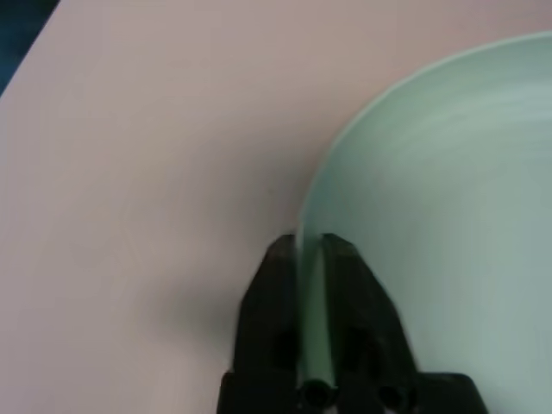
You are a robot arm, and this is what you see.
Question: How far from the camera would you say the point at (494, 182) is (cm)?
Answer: 13.3 cm

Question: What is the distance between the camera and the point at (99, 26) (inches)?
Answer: 6.4 in

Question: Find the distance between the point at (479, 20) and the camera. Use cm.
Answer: 14.7 cm

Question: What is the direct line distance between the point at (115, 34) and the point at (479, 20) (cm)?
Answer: 16.6 cm

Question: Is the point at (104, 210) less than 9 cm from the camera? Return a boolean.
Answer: false

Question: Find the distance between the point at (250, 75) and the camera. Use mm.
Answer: 149 mm

